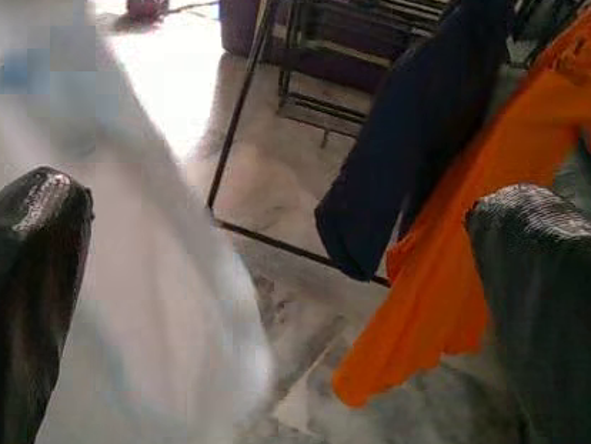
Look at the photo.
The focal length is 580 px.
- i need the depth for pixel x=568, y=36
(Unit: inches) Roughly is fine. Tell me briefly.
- Pixel x=568, y=36 sits 25 inches from the camera.
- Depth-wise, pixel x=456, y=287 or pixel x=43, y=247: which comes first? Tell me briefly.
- Of pixel x=456, y=287 and pixel x=43, y=247, the lower depth value goes to pixel x=43, y=247.
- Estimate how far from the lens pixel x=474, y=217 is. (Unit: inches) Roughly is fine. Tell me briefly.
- Measured from the camera, pixel x=474, y=217 is 4 inches away.
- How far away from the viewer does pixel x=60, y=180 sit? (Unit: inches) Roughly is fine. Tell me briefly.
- Looking through the camera, pixel x=60, y=180 is about 4 inches away.
